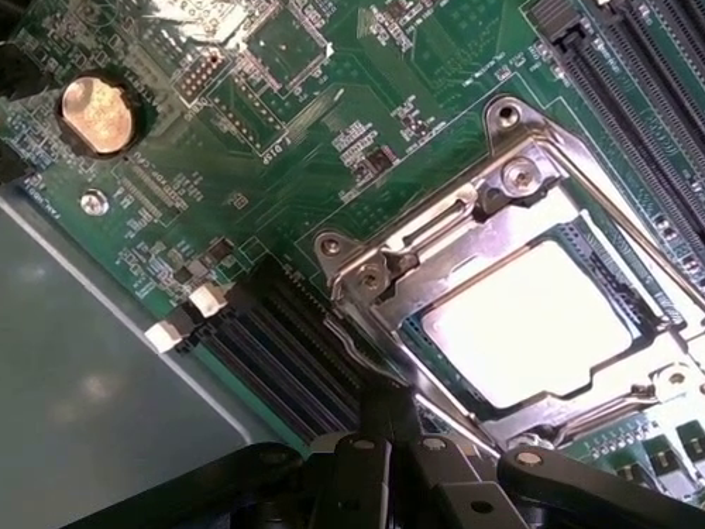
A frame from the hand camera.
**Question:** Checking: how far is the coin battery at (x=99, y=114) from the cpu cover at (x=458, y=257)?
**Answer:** 9.8 cm.

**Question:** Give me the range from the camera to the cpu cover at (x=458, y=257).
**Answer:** 13.9 cm.

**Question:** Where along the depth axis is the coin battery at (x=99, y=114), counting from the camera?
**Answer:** 13.9 cm.

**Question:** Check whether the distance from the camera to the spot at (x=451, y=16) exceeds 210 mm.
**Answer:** No.

